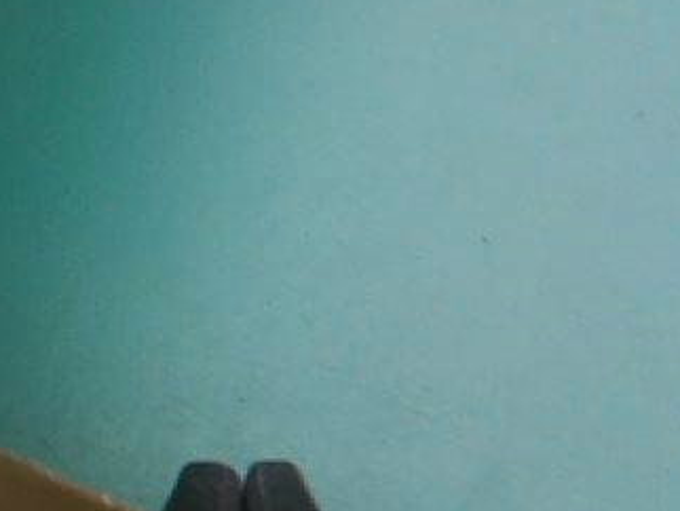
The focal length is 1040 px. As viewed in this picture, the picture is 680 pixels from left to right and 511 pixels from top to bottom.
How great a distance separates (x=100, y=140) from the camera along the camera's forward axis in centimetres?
43.0

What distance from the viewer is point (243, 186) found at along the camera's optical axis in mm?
428

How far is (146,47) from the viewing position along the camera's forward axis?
0.45m

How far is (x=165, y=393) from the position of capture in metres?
0.40

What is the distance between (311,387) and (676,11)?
8.89 inches

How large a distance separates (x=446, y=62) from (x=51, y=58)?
0.17m

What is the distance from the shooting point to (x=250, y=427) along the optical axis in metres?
0.39

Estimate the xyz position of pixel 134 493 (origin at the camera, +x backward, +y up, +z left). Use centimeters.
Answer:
(-38.3, -8.9, 7.7)

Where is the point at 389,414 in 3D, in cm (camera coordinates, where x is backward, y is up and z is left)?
(-39.9, -6.0, -1.9)

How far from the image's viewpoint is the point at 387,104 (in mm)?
442

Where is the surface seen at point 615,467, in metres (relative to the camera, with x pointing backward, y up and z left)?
(-0.397, -0.078, -0.100)

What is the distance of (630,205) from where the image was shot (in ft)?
1.42

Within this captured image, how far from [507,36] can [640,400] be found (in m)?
0.16

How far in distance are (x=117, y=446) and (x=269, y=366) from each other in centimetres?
6.6

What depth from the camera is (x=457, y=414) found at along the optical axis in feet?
1.31

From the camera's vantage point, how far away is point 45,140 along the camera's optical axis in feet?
1.41

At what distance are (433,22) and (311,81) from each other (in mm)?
59

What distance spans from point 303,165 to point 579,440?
15.1 centimetres
